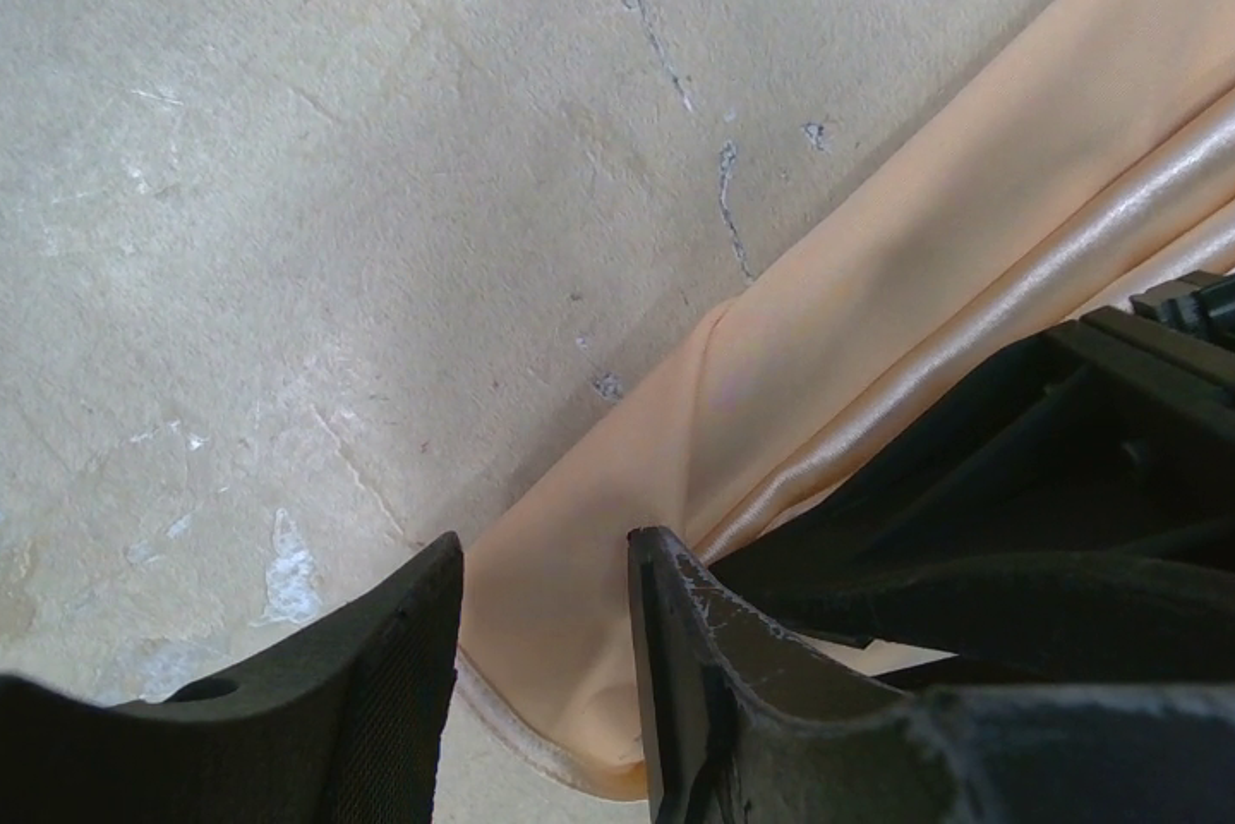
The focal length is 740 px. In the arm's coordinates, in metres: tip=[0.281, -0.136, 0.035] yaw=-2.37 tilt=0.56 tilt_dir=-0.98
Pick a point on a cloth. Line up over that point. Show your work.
Cloth: pixel (1107, 170)
Where the gripper would land: (554, 525)
Offset right in the picture ≈ 0.114 m
Offset up in the picture ≈ 0.073 m
Picture right, in the arm's axes = (cos(yaw), sin(yaw)) = (cos(-2.37), sin(-2.37)) = (-0.717, -0.697)
Picture up, in the arm's axes = (-sin(yaw), cos(yaw)) = (0.697, -0.717)
Move = offset right × picture right + offset up × picture up = 0.114 × (-0.717, -0.697) + 0.073 × (0.697, -0.717) = (-0.031, -0.132) m
New position = tip + move = (0.281, -0.136) + (-0.031, -0.132) = (0.250, -0.268) m
Length of the move = √((-0.031)² + (-0.132)²) = 0.136 m
Already lined up (within 0.02 m)? 0.136 ≥ 0.02, so no
